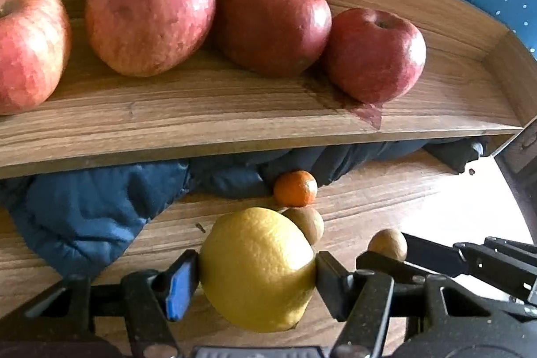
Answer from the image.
### Is the small orange's width bigger than 69 mm?
No

### What's the distance to the small orange from the camera position?
212 mm

